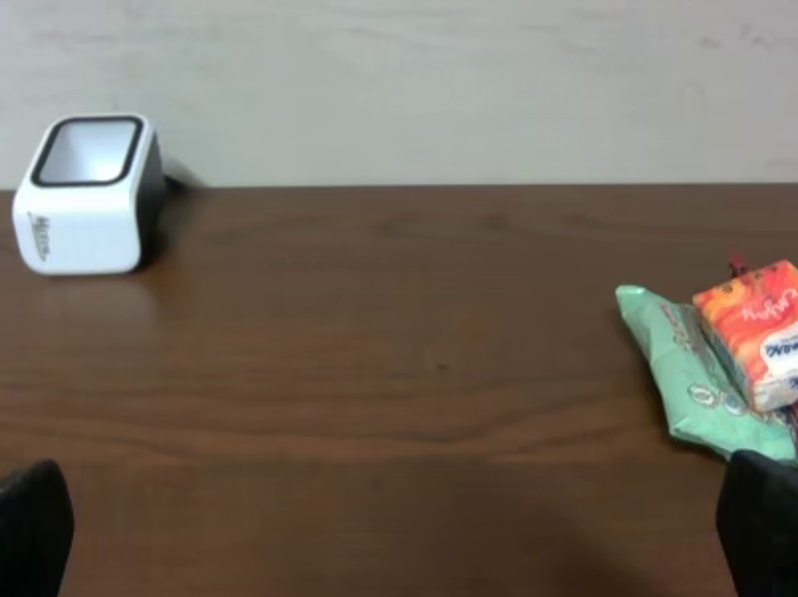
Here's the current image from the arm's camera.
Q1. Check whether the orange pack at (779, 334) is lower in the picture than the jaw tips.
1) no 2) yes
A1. 1

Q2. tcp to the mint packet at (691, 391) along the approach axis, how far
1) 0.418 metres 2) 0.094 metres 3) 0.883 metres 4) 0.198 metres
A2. 4

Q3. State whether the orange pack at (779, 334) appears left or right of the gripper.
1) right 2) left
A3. 1

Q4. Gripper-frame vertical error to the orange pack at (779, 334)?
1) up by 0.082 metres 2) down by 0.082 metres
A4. 2

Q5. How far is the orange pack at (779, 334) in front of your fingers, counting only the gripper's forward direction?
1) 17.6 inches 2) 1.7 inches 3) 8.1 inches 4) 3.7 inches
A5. 3

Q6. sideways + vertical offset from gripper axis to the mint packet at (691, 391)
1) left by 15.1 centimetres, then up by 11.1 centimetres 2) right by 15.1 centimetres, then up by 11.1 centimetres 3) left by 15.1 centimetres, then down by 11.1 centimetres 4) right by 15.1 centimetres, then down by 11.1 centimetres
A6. 4

